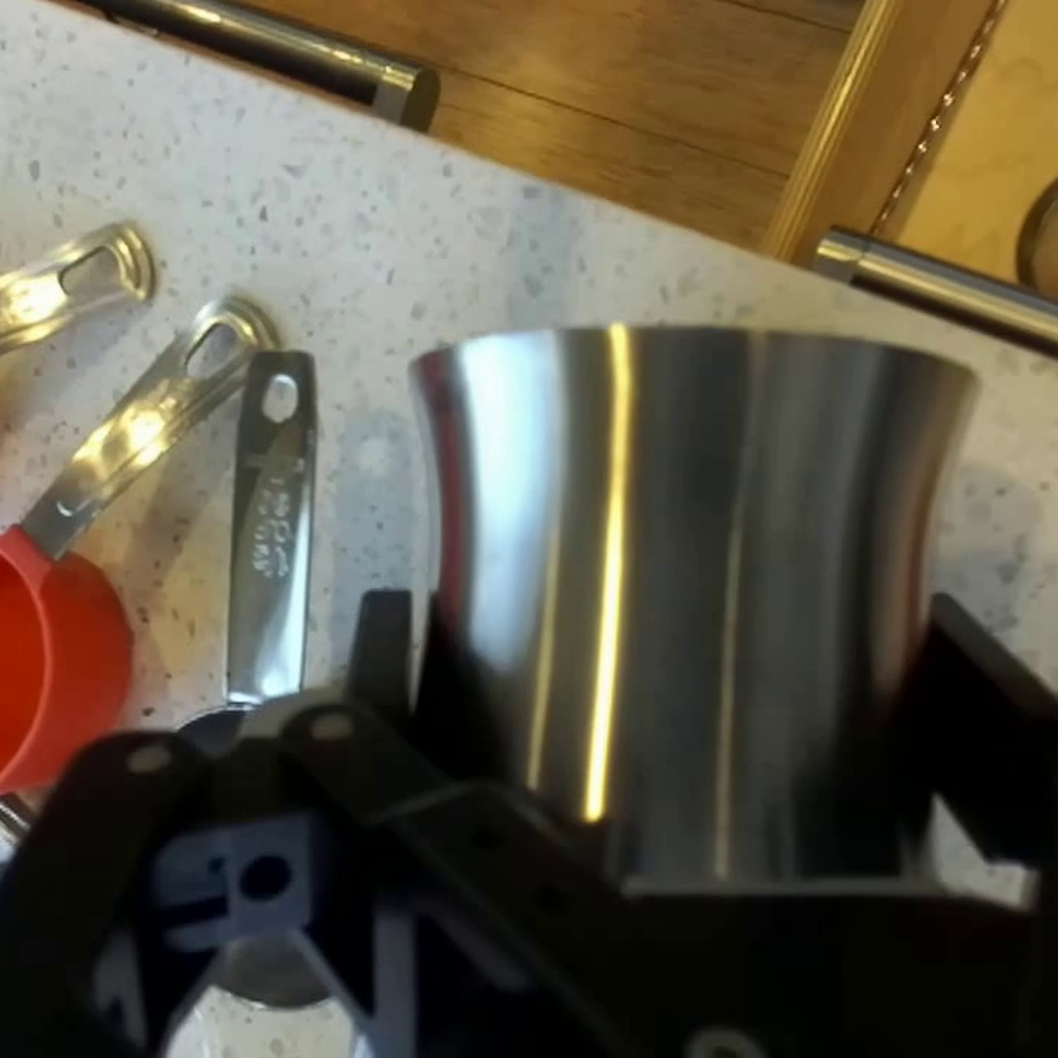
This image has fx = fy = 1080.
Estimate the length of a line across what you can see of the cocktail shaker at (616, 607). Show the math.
Physical size ~ 6.0 cm
Endpoints: (435, 607), (922, 607)
Apparent size = 922 - 435 = 487 px
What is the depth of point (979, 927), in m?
0.09
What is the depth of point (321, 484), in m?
0.23
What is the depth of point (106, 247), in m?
0.25
